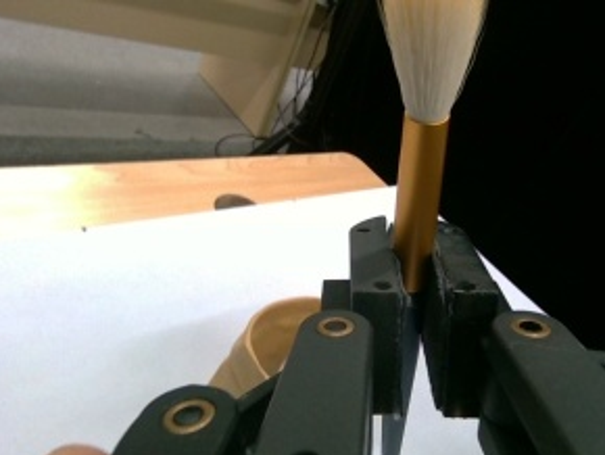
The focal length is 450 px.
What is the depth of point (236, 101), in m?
2.026
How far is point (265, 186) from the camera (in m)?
0.501
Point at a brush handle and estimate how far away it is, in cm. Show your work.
Position in the image: (424, 136)
Opposite edges: (407, 290), (425, 124)
Size in the image = √((425 − 407)² + (290 − 124)²) = 167 px
Real size ≈ 3.4 cm
Depth = focal length × real size / size in the image = 450 × 3.4 / 167 = 9.2 cm
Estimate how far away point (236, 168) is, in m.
0.505
